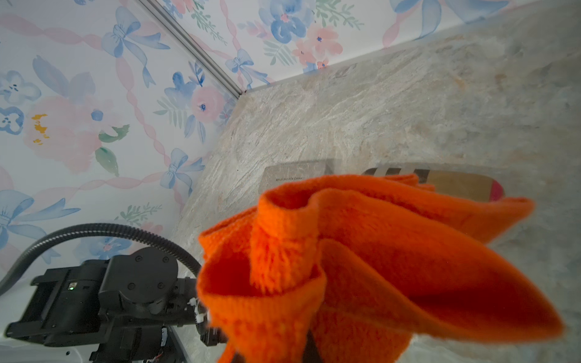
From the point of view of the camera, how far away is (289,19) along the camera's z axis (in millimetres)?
515

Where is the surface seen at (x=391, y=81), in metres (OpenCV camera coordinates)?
(0.197, -0.184, 0.417)

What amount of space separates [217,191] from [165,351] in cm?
38.3

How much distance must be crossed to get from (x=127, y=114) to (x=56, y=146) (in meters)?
0.189

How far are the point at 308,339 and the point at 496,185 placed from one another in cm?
27.8

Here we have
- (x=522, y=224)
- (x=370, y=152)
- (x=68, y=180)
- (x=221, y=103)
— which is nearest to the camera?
(x=522, y=224)

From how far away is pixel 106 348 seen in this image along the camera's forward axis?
0.378 metres

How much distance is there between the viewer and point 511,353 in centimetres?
20.4

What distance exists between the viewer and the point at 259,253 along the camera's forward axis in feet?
0.228

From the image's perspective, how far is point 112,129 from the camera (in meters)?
0.594

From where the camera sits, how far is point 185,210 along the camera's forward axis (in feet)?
2.307

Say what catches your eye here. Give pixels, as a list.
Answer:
- orange cloth (364, 269)

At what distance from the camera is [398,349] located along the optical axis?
96mm

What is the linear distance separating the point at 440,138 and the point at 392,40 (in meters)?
0.270

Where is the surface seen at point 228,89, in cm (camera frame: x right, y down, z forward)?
(-26.0, -35.5, 84.5)

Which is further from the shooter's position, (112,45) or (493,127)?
(112,45)

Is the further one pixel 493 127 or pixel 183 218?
pixel 183 218

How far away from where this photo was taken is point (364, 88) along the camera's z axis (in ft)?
1.481
